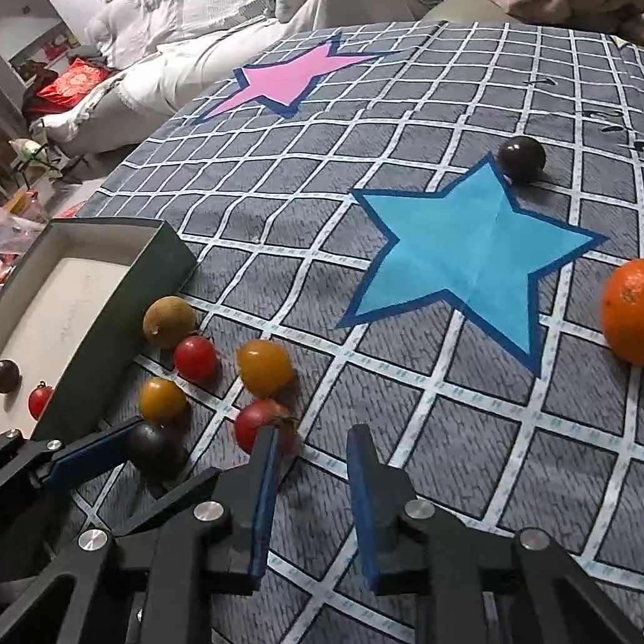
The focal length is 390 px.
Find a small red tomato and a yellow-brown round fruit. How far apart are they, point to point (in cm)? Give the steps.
Small red tomato: pixel (196, 361), depth ≈ 16.8 cm
Yellow-brown round fruit: pixel (162, 401), depth ≈ 15.9 cm
Difference in the image plane ≈ 2.2 cm
Depth difference = 16.8 - 15.9 = 0.9 cm
Straight-line distance = √(difference in the image plane² + depth difference²) = √(2.2² + 0.9²) = 2.4 cm
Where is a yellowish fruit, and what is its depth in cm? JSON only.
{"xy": [169, 322], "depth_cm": 17.9}
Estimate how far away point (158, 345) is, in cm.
18.5
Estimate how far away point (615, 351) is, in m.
0.110
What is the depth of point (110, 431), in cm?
14.9
